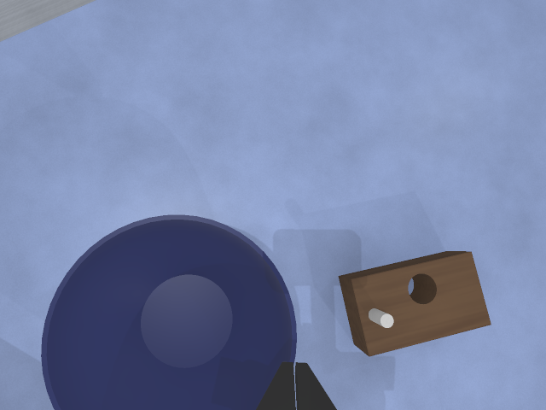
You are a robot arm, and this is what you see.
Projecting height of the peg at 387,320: 2 cm
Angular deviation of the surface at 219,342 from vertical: 89 deg
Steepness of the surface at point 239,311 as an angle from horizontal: 47 deg
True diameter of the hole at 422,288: 2 cm
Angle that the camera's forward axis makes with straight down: 9 deg
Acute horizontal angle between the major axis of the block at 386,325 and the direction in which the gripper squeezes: 14 deg
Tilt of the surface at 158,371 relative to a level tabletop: 46 deg
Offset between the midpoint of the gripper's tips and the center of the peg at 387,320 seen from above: 6 cm
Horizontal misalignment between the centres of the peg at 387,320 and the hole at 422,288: 4 cm
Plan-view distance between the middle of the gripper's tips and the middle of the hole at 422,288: 10 cm
